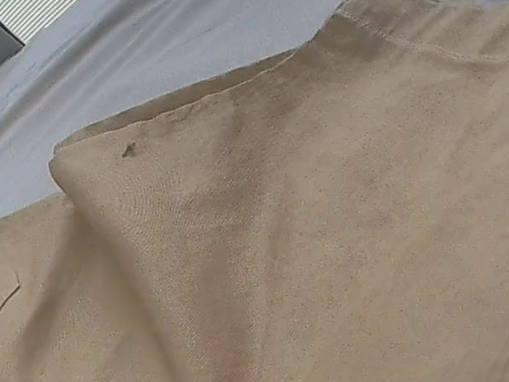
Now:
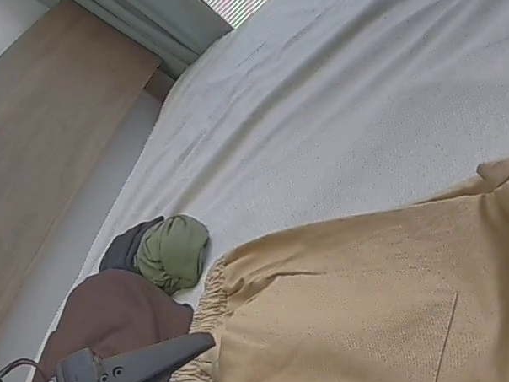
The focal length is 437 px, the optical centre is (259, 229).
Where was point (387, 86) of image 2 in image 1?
[95, 93]
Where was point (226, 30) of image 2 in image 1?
[17, 50]
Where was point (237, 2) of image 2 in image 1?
[34, 23]
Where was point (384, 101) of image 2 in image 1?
[86, 110]
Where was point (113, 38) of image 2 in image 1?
out of view
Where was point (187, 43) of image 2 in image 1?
out of view
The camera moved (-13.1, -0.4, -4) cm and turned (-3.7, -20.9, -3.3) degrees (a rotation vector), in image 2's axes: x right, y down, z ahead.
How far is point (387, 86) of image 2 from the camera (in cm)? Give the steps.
Same point in image 1: (95, 93)
Lens distortion: too large to triangulate
Depth ≈ 43.1 cm
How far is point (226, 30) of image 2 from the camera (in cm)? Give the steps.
Same point in image 1: (17, 50)
Lens distortion: too large to triangulate
Depth ≈ 130.6 cm
